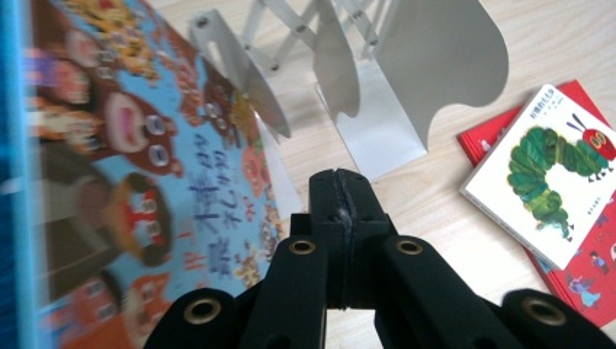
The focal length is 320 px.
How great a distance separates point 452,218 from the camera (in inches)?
14.08

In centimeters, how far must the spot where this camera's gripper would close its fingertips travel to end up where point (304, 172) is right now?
25.2

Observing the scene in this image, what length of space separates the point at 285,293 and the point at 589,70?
53.5 centimetres

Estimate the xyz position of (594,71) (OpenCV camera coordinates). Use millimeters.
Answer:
(375, -134, 410)

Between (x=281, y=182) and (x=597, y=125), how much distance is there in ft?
1.239

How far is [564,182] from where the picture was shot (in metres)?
0.348

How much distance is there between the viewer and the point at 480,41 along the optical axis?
0.774 ft

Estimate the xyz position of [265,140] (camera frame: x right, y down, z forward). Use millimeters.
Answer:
(-51, -40, 371)

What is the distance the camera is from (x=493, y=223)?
1.177 ft

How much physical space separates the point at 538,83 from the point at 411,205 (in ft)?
0.781

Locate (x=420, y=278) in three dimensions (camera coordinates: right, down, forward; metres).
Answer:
(0.022, 0.020, 0.062)

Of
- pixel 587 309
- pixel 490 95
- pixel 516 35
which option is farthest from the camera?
pixel 516 35

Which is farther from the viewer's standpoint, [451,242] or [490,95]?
[451,242]

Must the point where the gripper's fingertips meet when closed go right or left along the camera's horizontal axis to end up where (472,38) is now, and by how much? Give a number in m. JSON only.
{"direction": "right", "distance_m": 0.117}

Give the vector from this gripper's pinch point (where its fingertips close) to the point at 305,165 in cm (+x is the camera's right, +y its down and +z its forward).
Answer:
(-1.2, -1.8, 25.3)

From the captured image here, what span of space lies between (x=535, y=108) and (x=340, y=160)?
0.239m

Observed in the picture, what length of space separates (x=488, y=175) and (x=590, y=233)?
0.437 feet

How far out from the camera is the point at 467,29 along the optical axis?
0.243m

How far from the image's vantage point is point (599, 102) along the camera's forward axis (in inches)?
15.73

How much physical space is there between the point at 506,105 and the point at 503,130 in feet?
0.134

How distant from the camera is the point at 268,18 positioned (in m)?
0.410

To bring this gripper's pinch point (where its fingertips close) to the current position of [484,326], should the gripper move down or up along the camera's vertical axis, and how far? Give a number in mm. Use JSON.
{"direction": "down", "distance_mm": 17}

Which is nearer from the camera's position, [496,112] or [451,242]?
[451,242]

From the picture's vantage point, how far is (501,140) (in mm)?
358

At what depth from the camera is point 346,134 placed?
14.82 inches

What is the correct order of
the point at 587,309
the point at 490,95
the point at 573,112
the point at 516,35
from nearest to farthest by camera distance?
the point at 490,95
the point at 587,309
the point at 573,112
the point at 516,35

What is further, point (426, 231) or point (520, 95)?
point (520, 95)
